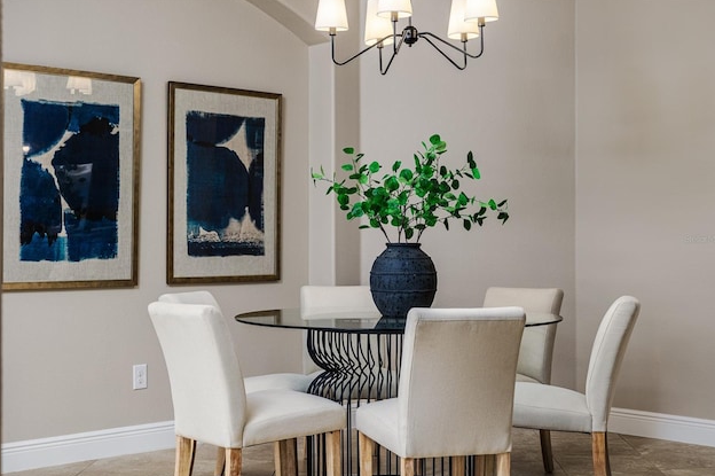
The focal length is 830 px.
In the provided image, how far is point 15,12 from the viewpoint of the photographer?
3.80 metres

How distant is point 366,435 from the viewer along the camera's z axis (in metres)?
2.90

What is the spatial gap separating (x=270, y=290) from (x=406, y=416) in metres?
2.11

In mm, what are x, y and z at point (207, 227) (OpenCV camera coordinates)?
(-783, -54, 4360)

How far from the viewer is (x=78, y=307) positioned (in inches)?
156

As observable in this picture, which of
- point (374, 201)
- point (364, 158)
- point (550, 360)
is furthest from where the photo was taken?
point (364, 158)

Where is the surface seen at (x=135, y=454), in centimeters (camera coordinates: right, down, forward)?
(-109, 107, 409)

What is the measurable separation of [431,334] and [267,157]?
7.49 feet

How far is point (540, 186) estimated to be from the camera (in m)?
5.00

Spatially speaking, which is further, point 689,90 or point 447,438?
point 689,90

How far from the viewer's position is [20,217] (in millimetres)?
3807

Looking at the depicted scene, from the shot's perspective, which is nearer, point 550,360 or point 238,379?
point 238,379

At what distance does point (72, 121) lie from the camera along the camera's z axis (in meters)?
3.94

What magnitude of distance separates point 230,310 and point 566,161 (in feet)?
7.24

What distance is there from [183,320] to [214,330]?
0.13 metres

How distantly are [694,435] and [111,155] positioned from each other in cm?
337

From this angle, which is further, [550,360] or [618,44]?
[618,44]

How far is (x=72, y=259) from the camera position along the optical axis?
12.9 ft

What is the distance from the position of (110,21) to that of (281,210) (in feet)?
4.34

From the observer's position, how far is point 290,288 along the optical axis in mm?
4680

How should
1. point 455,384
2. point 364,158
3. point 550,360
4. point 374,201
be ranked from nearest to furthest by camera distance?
1. point 455,384
2. point 374,201
3. point 550,360
4. point 364,158

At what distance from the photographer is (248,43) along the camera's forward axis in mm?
4509

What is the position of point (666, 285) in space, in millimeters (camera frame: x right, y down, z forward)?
(1713, 261, 4615)
